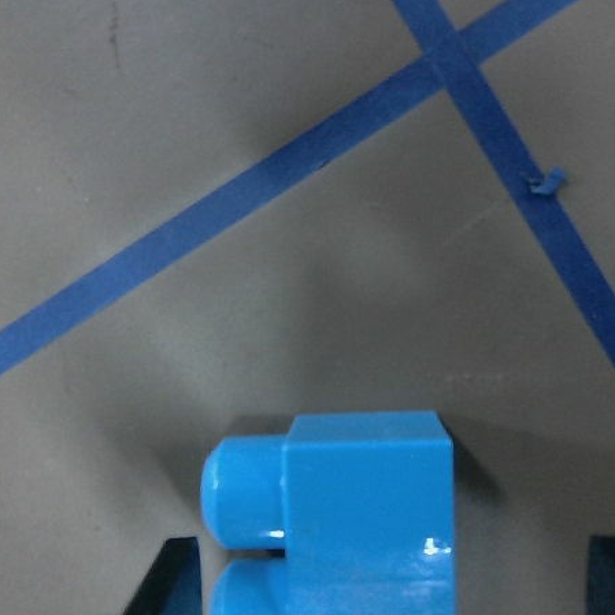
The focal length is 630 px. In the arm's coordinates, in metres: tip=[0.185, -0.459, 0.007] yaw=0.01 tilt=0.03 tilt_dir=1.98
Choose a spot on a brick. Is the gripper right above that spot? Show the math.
Brick: at (339, 540)
Spot straight below the gripper: (397, 548)
Offset right in the image ≈ -0.015 m
Offset up in the image ≈ 0.010 m
Image right, in the arm's axes = (cos(yaw), sin(yaw)) = (cos(0.01), sin(0.01)) = (1.000, 0.010)
Image up, in the arm's axes = (-sin(yaw), cos(yaw)) = (-0.010, 1.000)
Move = offset right × image right + offset up × image up = -0.015 × (1.000, 0.010) + 0.010 × (-0.010, 1.000) = (-0.015, 0.010) m
Goal = tip + move = (0.185, -0.459) + (-0.015, 0.010) = (0.170, -0.449) m
Distance to move = √((-0.015)² + 0.010²) = 0.018 m
Lined up (within 0.02 m)? 0.018 < 0.02, so yes
